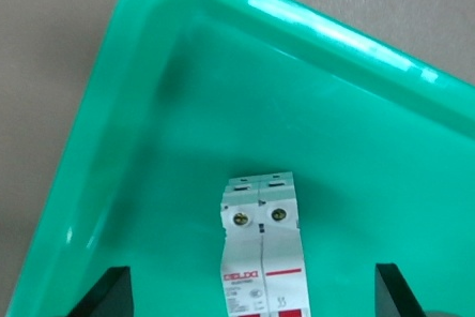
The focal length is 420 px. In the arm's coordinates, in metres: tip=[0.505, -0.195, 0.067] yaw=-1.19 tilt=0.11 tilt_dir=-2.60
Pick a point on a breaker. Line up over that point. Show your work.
Breaker: pixel (265, 267)
Spot straight below the gripper: (254, 259)
Gap right in the image: about 0.005 m
Gap up in the image: about -0.003 m
Image right, in the arm's axes = (cos(yaw), sin(yaw)) = (cos(-1.19), sin(-1.19)) = (0.372, -0.928)
Image up, in the arm's axes = (-sin(yaw), cos(yaw)) = (0.928, 0.372)
Move = gap right * image right + gap up * image up = 0.005 * (0.372, -0.928) + (-0.003) * (0.928, 0.372) = (-0.001, -0.006) m
Goal = tip + move = (0.505, -0.195) + (-0.001, -0.006) = (0.504, -0.201) m
Distance to move = sqrt((-0.001)^2 + (-0.006)^2) = 0.006 m
Lined up already (within 0.02 m)? 0.006 < 0.02, so yes
